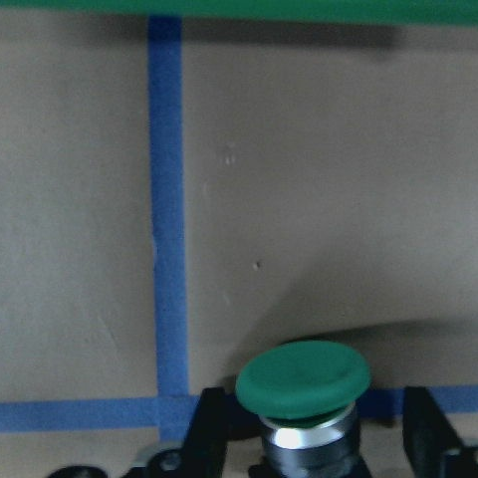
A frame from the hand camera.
Before I do anything, I need to know how wide the green-capped button at (299, 380) is. (in millimeters)
=> 38 millimetres
Depth of the green-capped button at (299, 380) from the viewer (millimeters)?
=> 130 millimetres
